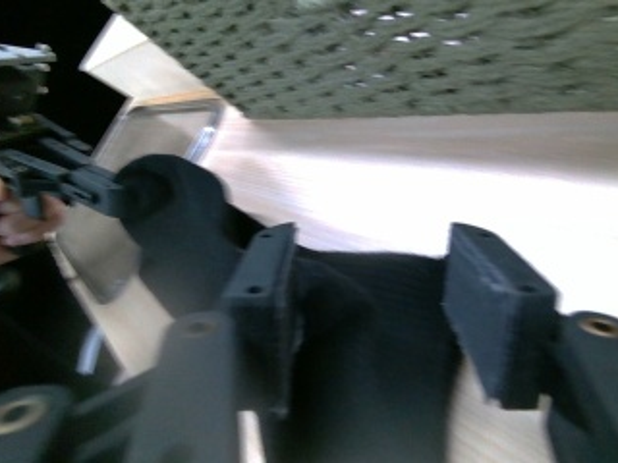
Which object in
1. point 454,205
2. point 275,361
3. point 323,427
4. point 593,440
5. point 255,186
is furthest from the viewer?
point 255,186

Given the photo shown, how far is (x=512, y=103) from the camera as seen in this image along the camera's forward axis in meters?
0.156

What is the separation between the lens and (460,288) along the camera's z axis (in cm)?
9.0

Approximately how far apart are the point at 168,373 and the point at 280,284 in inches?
0.99

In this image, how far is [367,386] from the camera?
131mm

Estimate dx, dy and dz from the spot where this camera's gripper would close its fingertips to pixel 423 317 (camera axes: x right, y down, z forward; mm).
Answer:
(23, 23, 29)

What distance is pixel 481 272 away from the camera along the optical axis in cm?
7.7

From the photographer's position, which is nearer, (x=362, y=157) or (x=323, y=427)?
(x=323, y=427)

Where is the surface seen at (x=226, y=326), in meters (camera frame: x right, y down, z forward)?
(-0.013, 0.016, 0.069)

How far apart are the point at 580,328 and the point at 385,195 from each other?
0.433ft

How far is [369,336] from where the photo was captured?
14.7cm

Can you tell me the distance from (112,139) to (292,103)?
1.417 feet

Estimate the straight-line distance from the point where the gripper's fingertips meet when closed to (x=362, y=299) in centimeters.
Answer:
5.4

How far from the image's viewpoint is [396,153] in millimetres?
199

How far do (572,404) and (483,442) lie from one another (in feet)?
0.238

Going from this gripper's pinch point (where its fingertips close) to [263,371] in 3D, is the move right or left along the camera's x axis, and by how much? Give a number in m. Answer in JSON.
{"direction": "left", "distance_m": 0.024}

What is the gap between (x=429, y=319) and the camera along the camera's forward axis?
0.138 m

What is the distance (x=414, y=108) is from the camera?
0.195 metres

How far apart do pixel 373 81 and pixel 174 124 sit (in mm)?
307

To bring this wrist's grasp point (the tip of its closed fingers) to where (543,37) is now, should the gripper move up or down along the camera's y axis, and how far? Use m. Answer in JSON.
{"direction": "up", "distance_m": 0.065}

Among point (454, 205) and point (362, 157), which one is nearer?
point (454, 205)

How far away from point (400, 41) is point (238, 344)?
13.5 cm

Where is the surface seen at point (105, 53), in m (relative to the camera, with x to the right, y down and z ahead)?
(-0.260, -0.229, 0.551)

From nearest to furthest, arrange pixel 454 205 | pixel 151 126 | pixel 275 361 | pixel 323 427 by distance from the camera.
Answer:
pixel 275 361 < pixel 323 427 < pixel 454 205 < pixel 151 126

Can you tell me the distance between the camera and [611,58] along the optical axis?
0.381 ft

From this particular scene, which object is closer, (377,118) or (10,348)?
(377,118)

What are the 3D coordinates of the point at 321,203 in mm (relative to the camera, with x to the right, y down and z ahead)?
(7, -15, 222)
